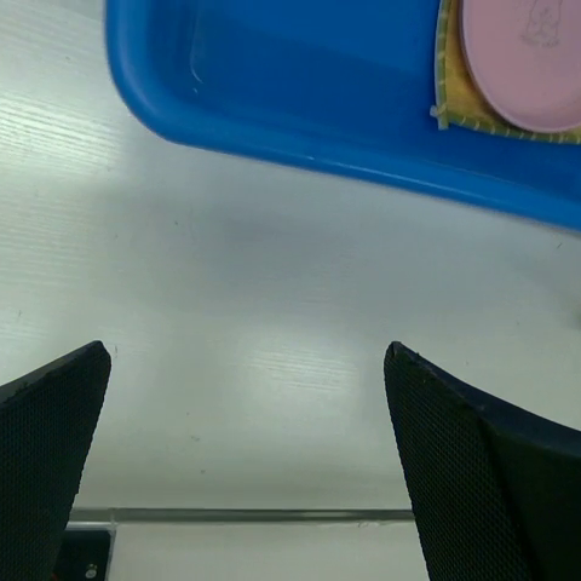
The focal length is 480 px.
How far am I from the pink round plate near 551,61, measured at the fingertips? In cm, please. 44.9
